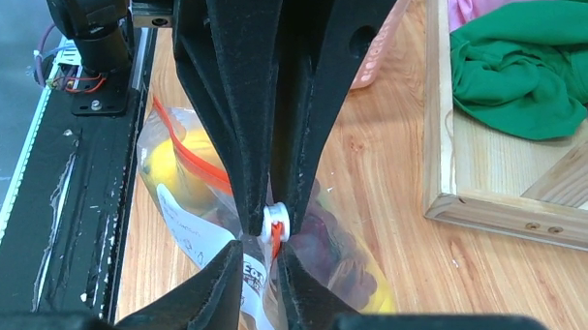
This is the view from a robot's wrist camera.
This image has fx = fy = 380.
With respect to the gripper tips, the lateral displacement of the white label seen at x=201, y=238 is 3.3 centimeters to the left.
Looking down the gripper's axis, the fingertips are behind the white label seen at x=201, y=238 by 3.5 centimeters.
